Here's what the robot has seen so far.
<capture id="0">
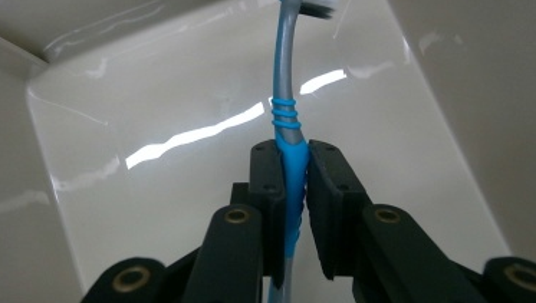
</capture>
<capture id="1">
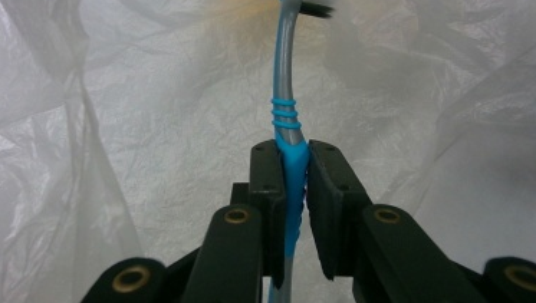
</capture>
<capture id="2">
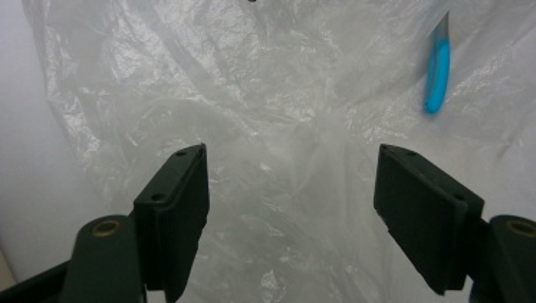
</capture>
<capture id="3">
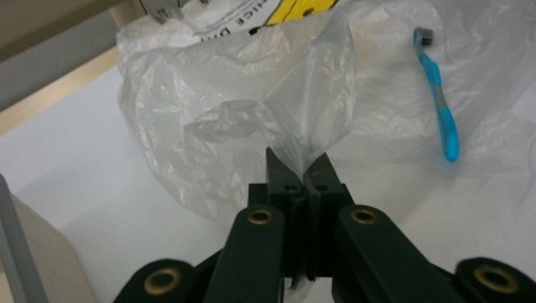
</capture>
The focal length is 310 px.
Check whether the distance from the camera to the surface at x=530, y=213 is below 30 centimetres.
Yes
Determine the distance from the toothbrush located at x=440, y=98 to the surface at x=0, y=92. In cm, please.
227.4 centimetres
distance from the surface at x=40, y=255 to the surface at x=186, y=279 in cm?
15.3 centimetres
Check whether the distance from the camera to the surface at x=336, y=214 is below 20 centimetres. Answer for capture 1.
Yes
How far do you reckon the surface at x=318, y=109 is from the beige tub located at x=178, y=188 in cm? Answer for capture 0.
7.1 centimetres
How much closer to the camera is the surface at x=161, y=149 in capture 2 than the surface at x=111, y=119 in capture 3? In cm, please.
16.5 centimetres
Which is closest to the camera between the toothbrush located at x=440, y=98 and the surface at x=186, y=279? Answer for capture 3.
The surface at x=186, y=279
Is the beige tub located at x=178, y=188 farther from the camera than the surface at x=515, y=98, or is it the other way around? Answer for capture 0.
The beige tub located at x=178, y=188
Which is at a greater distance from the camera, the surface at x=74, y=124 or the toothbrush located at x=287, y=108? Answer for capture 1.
The surface at x=74, y=124
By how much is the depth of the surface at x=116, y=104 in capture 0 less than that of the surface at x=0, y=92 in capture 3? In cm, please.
162.0 centimetres
